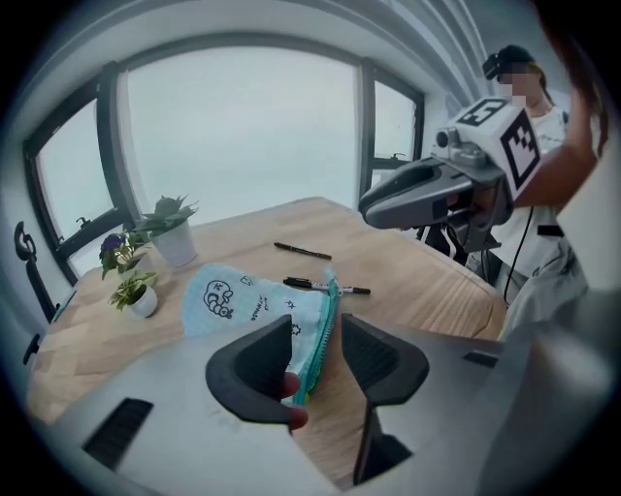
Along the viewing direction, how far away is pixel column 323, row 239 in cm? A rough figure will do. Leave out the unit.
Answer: 36
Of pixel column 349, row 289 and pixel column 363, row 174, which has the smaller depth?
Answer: pixel column 349, row 289
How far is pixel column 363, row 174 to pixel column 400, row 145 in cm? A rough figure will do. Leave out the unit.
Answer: 65
